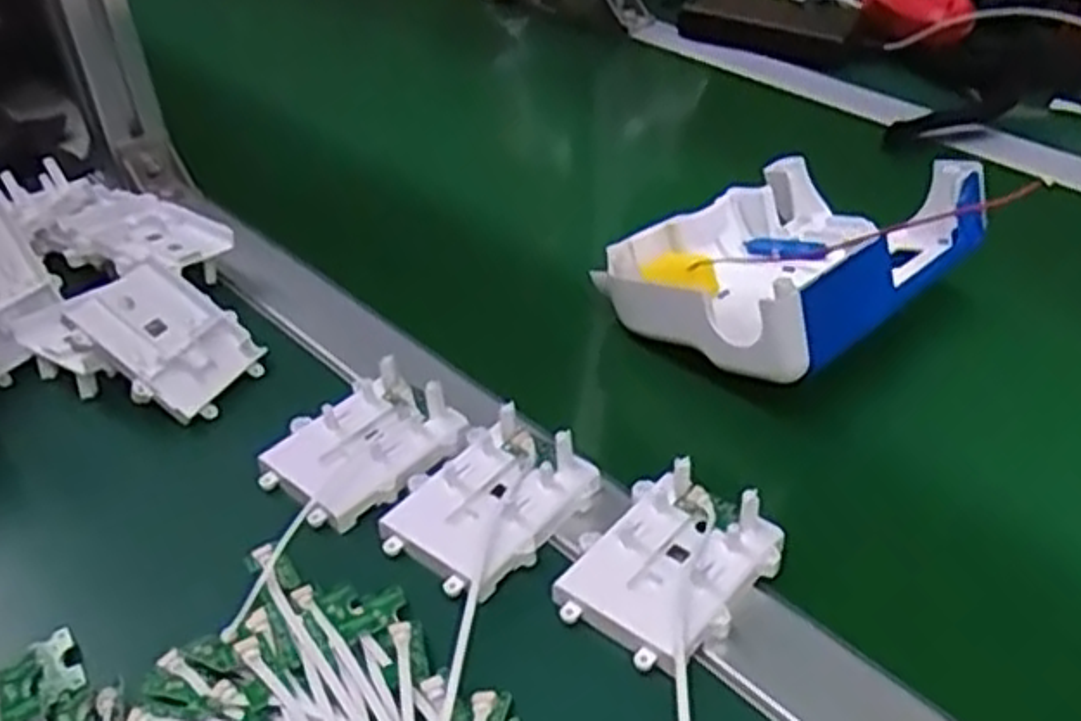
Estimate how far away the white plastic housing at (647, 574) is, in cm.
42.3
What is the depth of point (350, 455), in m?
0.477
